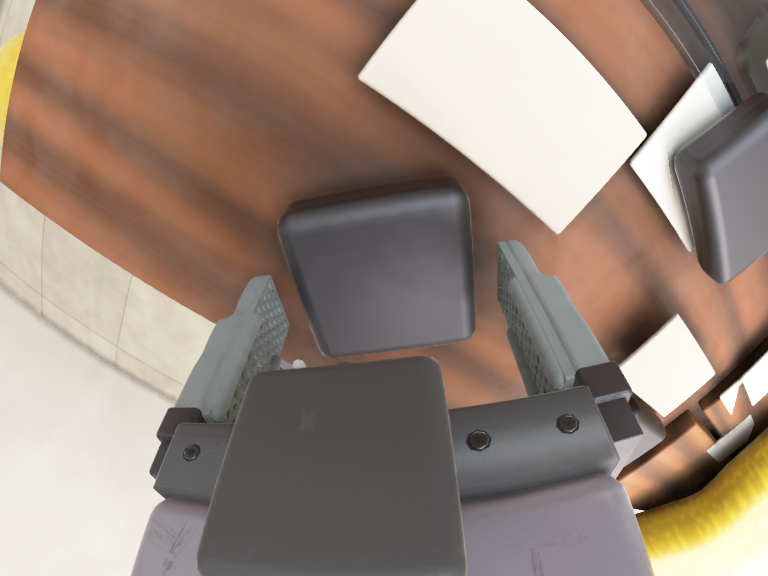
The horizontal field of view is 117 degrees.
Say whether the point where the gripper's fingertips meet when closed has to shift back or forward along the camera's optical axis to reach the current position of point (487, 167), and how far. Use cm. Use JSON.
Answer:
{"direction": "back", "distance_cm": 3.1}

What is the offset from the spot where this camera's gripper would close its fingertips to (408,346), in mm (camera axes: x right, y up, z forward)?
(10, -27, 7)

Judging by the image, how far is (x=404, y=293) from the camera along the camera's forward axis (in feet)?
0.490

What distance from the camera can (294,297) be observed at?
0.183 meters

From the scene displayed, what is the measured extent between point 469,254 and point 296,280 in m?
0.069

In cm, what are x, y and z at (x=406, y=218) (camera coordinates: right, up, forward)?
(0.8, 2.5, 13.1)

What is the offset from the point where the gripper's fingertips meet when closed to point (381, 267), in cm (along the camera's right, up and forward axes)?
(-0.2, 0.7, -1.6)

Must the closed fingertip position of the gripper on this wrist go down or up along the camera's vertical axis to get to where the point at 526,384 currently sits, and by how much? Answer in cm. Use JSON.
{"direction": "down", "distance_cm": 3.2}

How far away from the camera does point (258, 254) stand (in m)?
0.169

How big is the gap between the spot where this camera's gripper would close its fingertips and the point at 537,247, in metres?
0.074

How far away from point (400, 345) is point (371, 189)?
0.226ft

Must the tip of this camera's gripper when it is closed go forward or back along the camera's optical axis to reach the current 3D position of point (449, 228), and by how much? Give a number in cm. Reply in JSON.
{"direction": "back", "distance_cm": 2.5}

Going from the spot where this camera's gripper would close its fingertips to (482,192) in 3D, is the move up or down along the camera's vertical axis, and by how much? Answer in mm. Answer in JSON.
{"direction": "up", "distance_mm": 39}

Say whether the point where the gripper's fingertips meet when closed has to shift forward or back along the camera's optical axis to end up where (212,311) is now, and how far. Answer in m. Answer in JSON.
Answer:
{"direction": "forward", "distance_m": 0.030}

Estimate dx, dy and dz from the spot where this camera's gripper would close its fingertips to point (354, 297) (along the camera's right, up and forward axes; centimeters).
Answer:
(-1.3, -0.5, -0.8)

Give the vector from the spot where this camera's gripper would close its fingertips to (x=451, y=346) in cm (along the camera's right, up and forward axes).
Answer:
(3.6, -3.3, 4.2)

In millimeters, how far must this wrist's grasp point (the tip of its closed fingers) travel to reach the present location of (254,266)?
65

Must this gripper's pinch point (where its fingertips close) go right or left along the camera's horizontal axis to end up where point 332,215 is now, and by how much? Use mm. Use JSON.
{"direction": "left", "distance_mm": 19}

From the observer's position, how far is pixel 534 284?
0.382ft
